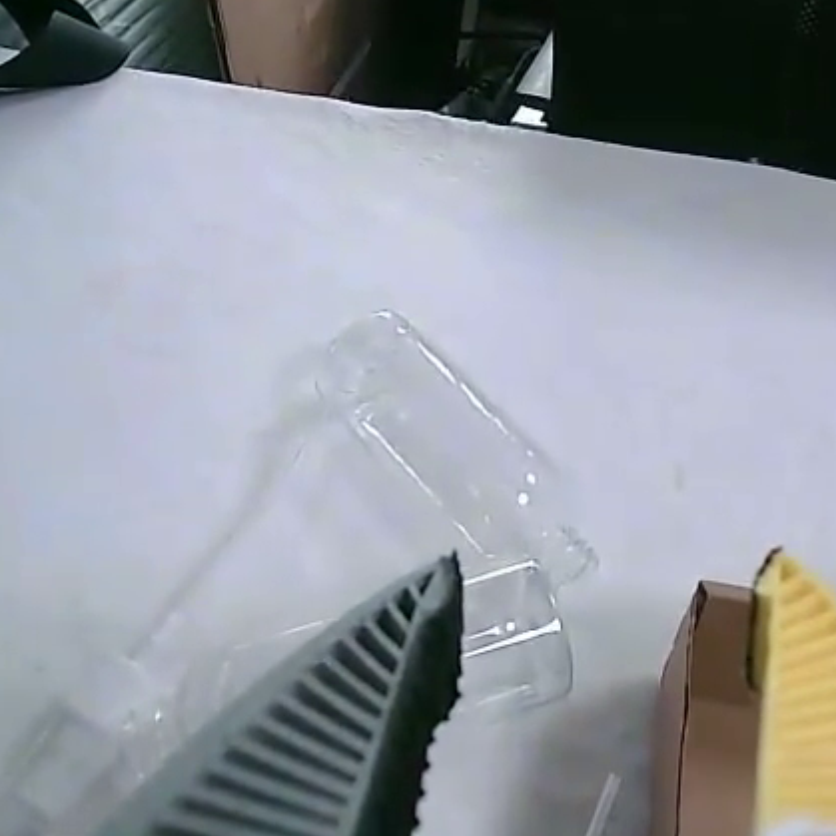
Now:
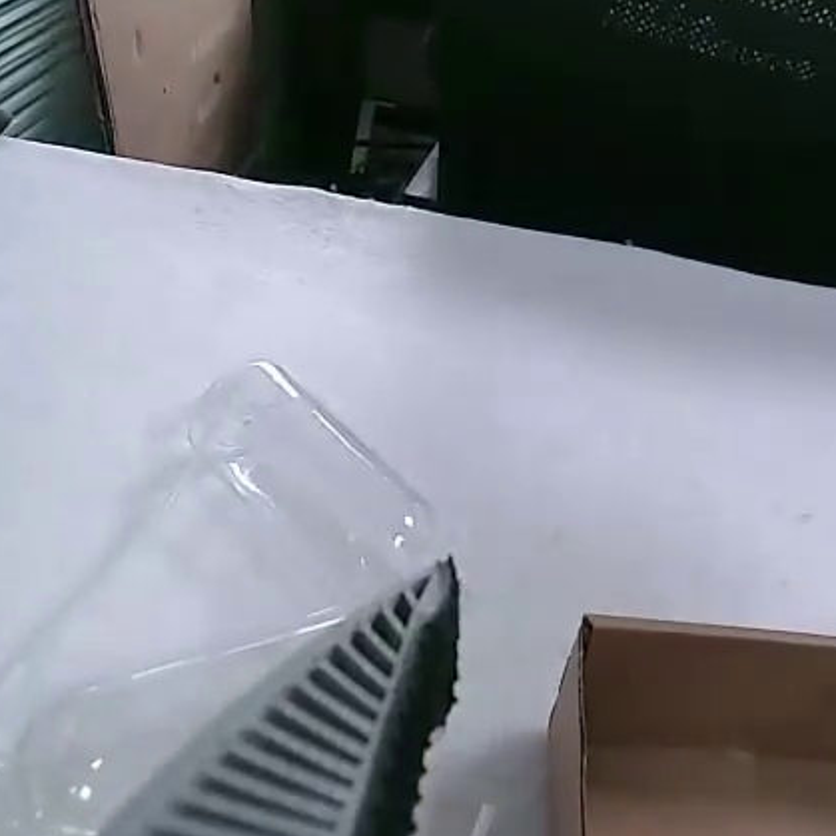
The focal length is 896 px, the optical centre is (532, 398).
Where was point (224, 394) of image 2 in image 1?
[348, 339]
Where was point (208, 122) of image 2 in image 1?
[315, 21]
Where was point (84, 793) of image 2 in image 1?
hidden
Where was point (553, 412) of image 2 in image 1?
[675, 354]
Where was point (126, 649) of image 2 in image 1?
[270, 599]
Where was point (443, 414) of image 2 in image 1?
[563, 358]
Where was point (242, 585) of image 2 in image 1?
[373, 537]
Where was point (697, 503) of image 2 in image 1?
[826, 454]
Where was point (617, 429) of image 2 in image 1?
[741, 373]
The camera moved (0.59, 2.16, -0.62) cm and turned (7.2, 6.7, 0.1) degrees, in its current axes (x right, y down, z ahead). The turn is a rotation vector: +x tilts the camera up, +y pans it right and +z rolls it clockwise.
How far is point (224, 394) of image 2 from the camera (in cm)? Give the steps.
In image 1: (348, 339)
Lens distortion: small
Without the rotation = (348, 339) rotated by (-7.2, -6.7, -0.1) degrees = (236, 452)
Parallax in y = 452 - 394 = 58 px
Pixels from centre = 452 - 398 = 54 px
Depth = (focal length * move down - pixels from centre * move ahead) / parallax = (896 * 2.16 - 54 * (-0.62)) / 58 = (1935.36 - (-33.48)) / 58 = 1968.84 / 58 = 33.9 cm
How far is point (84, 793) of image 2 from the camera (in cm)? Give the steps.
In image 1: hidden, so can't triangulate
Estimated depth: about 22.1 cm
